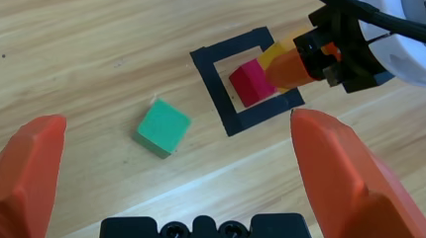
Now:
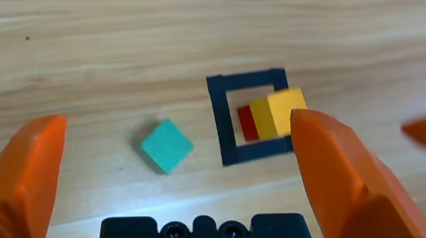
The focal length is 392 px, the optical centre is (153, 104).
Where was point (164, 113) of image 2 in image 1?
[156, 96]
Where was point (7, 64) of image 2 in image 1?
out of view
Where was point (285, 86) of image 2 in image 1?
[272, 43]
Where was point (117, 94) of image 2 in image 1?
[104, 89]
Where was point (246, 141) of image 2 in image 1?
[245, 107]
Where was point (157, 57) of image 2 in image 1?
[136, 45]
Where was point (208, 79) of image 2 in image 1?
[192, 54]
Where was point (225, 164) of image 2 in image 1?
[230, 134]
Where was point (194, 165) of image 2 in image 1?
[199, 142]
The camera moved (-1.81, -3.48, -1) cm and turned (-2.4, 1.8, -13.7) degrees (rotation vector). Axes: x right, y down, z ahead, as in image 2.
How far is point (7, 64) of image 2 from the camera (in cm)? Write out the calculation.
Match in image 1: out of view, so can't triangulate
Estimated depth ≈ 39.8 cm
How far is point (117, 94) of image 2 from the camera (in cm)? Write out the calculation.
Match in image 1: (104, 89)
Lens distortion: small
Without the rotation = (104, 89) rotated by (2.4, -1.8, 13.7) degrees = (98, 60)
Parallax in y = 60 - 94 = -34 px
Pixels from centre = 60 - 104 = -44 px
Depth = (focal length * move down - pixels from centre * move ahead) / parallax = (392 * (-3.48) - (-44) * (-1)) / (-34) = (-1364.16 - 44) / (-34) = -1408.16 / (-34) = 41.4 cm
